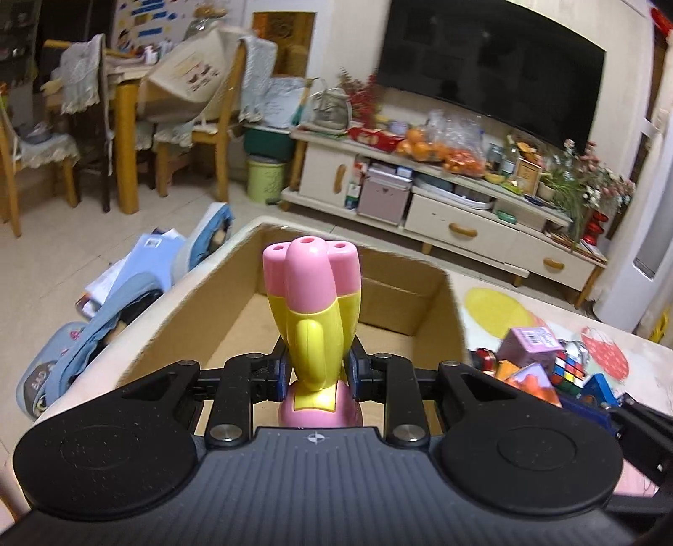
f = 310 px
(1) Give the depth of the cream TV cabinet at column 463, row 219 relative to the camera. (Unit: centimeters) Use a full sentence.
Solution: Looking through the camera, the cream TV cabinet at column 463, row 219 is about 124.1 cm away.
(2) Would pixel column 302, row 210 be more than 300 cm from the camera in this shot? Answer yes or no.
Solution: No.
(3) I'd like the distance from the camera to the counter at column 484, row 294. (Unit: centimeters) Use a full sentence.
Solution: Measured from the camera, the counter at column 484, row 294 is 48.3 cm away.
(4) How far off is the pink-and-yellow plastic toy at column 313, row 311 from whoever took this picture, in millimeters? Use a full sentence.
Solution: The range from the camera to the pink-and-yellow plastic toy at column 313, row 311 is 93 mm.
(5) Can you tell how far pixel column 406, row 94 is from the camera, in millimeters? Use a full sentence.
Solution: Seen from the camera, pixel column 406, row 94 lies at a depth of 1336 mm.
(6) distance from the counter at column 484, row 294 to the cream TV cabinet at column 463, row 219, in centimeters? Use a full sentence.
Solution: The counter at column 484, row 294 and the cream TV cabinet at column 463, row 219 sit about 86.2 cm from each other.
